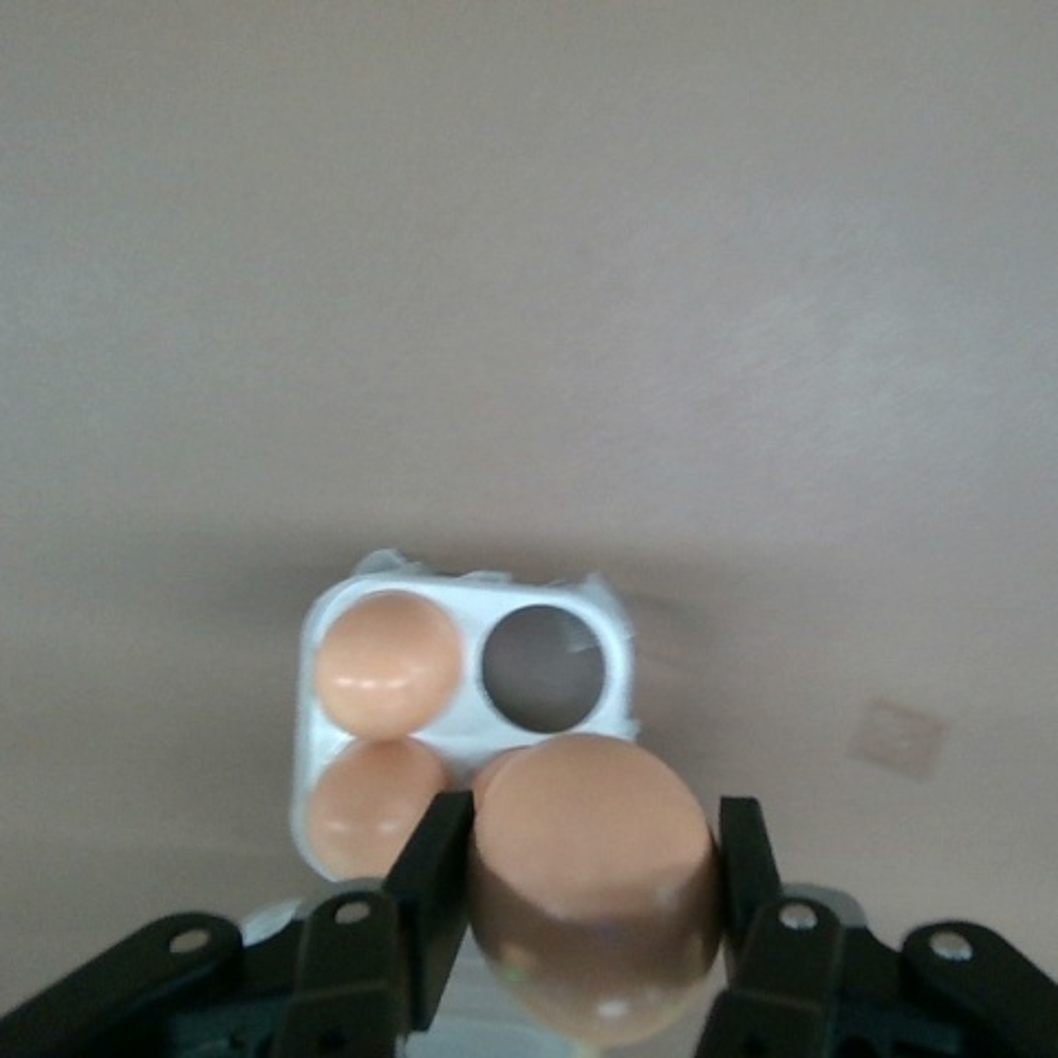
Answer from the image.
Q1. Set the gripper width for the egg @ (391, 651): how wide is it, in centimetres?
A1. 4.5 centimetres or so.

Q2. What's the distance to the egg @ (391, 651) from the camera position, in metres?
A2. Depth: 0.251 metres.

